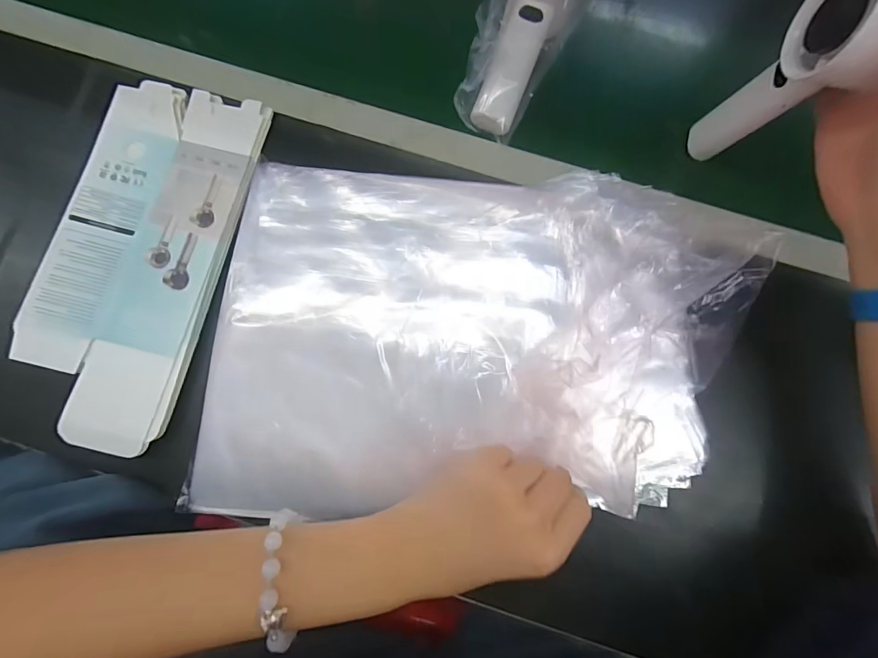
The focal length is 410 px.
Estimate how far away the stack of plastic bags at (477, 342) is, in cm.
29.2
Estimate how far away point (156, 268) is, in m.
0.303
